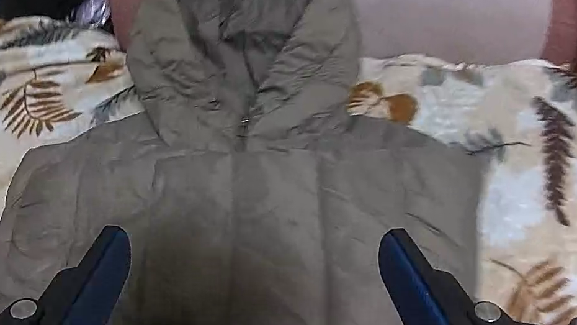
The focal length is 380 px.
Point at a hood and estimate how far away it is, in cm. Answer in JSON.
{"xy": [245, 43], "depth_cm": 48.0}
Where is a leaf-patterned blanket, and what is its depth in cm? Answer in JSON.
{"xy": [569, 220], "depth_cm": 31.7}
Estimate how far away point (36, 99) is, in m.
0.52
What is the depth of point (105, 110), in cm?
48.7
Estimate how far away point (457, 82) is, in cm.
48.5
